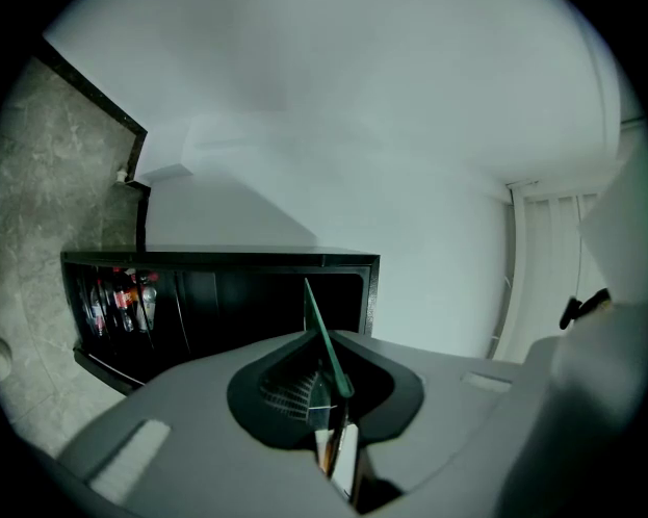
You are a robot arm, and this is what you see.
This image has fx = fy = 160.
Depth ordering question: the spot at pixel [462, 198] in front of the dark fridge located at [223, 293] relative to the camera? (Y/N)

N

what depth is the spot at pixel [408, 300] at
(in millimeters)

Around 774 millimeters.

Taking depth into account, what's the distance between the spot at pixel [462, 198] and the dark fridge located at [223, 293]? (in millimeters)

About 1403 millimeters.

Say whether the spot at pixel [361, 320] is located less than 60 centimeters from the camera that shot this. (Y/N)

Y

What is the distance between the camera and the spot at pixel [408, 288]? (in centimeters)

The depth is 76.9 centimeters.

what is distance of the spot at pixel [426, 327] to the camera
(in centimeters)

Around 81.6 centimeters.

